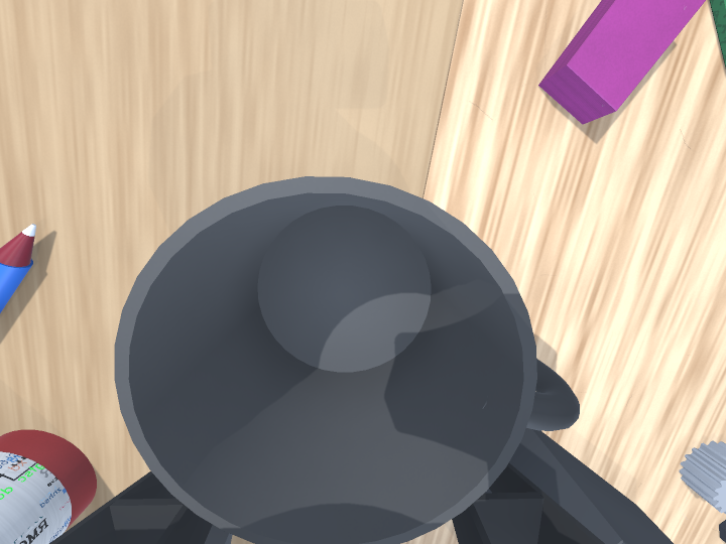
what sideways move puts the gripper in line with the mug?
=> 0.7 cm to the left
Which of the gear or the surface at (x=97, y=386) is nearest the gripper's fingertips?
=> the surface at (x=97, y=386)
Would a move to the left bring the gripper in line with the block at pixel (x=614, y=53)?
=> no
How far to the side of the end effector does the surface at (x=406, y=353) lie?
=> 3.3 cm to the right
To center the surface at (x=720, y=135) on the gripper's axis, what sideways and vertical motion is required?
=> 17.8 cm to the right, 12.7 cm up
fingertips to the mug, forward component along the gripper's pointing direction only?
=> 1.0 cm
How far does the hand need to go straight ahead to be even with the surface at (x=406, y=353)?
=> 0.5 cm
